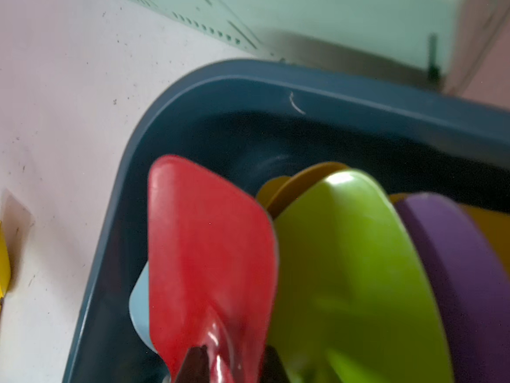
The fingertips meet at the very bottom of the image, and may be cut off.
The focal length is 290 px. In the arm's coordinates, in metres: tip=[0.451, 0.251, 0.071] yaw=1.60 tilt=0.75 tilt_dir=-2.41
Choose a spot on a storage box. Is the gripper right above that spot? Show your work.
Storage box: at (353, 107)
Spot straight below the gripper: (239, 364)
Error right in the image ≈ 0.038 m
Error up in the image ≈ 0.069 m
Image right, in the arm's axes = (cos(yaw), sin(yaw)) = (cos(1.60), sin(1.60)) = (-0.029, 1.000)
Image up, in the arm's axes = (-sin(yaw), cos(yaw)) = (-1.000, -0.029)
Move = error right × image right + error up × image up = 0.038 × (-0.029, 1.000) + 0.069 × (-1.000, -0.029) = (-0.070, 0.036) m
Goal = tip + move = (0.451, 0.251) + (-0.070, 0.036) = (0.381, 0.287) m
Distance to move = √((-0.070)² + 0.036²) = 0.079 m
Lined up (within 0.02 m)? 0.079 ≥ 0.02, so no
